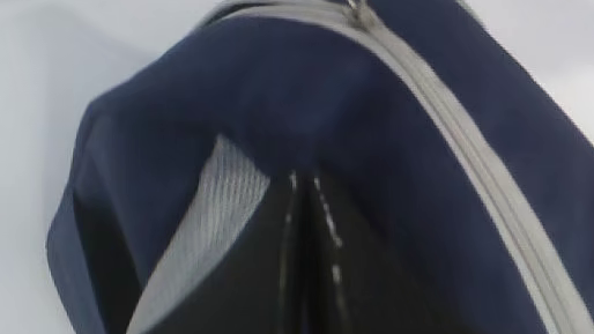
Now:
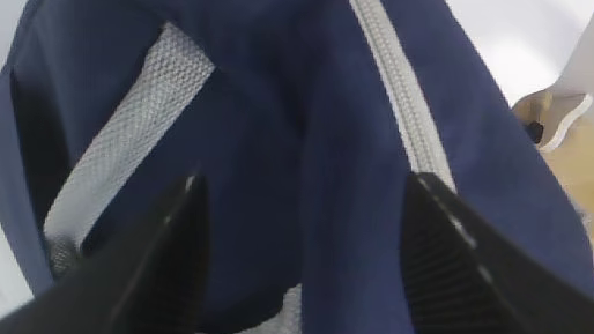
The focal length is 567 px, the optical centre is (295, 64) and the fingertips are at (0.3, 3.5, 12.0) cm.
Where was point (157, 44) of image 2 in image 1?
[211, 159]
